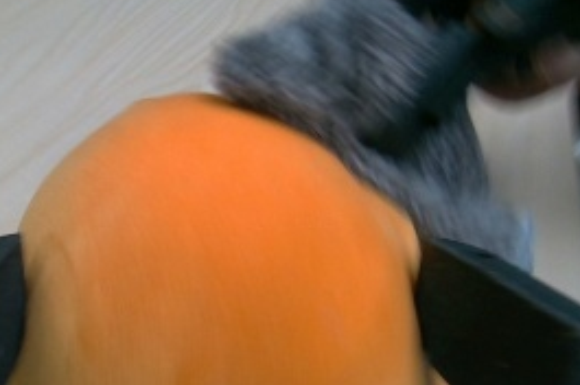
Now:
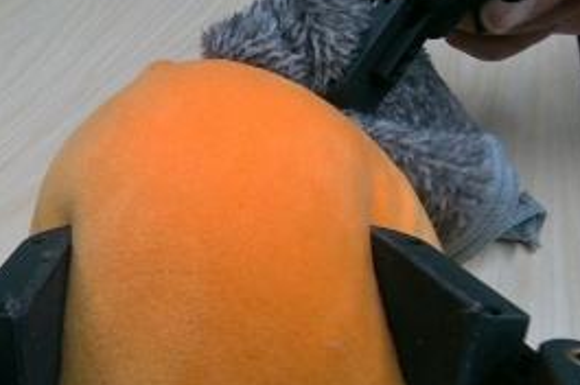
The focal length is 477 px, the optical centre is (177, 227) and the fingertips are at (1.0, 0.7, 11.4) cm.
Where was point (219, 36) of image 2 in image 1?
[231, 61]
